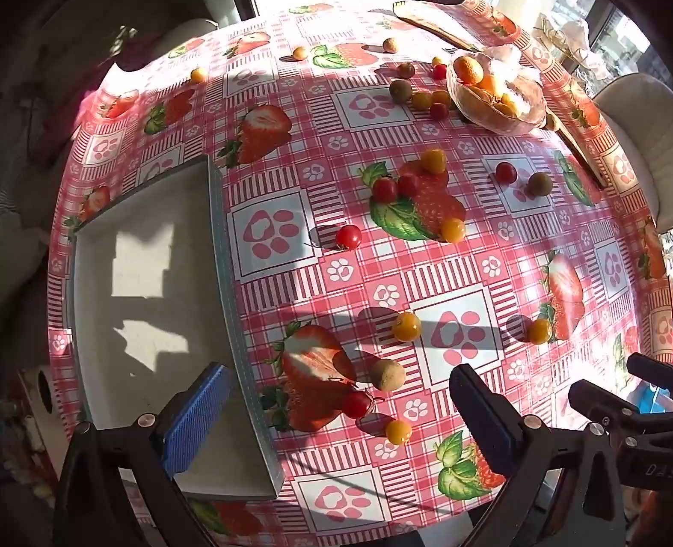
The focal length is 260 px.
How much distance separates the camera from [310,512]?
0.165 meters

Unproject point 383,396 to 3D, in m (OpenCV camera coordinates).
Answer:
(0.036, 0.095, 0.188)

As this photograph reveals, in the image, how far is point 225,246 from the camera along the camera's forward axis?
20.8cm

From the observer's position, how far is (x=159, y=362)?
197mm

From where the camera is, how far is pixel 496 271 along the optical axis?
20.2 centimetres

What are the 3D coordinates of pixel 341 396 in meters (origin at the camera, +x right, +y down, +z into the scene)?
(0.004, 0.095, 0.190)

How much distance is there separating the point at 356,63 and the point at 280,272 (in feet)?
0.952

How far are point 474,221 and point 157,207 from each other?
1.045 feet

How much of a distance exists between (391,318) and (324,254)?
0.241ft

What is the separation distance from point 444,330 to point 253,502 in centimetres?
23.7

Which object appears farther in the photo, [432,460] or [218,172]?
[218,172]

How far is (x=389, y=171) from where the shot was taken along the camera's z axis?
8.94 inches

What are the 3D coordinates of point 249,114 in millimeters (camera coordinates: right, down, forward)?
(-99, -183, 252)

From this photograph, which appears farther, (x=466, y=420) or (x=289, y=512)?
(x=289, y=512)

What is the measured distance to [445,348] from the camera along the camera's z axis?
0.193m

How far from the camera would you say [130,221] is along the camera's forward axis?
0.231 meters

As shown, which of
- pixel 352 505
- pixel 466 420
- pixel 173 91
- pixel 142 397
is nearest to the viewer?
pixel 466 420

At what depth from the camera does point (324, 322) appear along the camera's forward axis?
0.203 metres

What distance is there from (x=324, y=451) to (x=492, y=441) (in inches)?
6.33

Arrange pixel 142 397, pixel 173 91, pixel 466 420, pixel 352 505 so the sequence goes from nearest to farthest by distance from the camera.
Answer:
pixel 466 420 → pixel 352 505 → pixel 142 397 → pixel 173 91

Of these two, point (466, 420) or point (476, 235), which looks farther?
point (476, 235)

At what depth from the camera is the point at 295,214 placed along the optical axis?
8.78 inches

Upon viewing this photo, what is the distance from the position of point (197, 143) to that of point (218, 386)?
278mm
